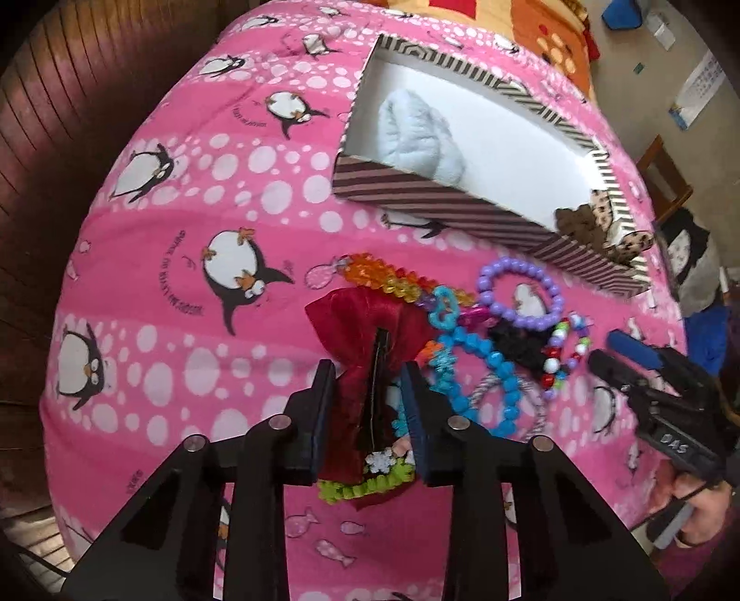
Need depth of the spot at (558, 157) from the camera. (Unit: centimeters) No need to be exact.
It's roughly 26 centimeters from the lens.

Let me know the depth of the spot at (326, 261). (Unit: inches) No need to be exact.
About 6 inches.

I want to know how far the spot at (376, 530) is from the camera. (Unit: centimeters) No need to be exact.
It's roughly 11 centimeters from the lens.

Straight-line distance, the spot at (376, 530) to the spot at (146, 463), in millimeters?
About 123 millimeters.

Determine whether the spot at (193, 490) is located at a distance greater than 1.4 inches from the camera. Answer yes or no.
yes

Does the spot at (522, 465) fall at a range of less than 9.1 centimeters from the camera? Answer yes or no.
yes

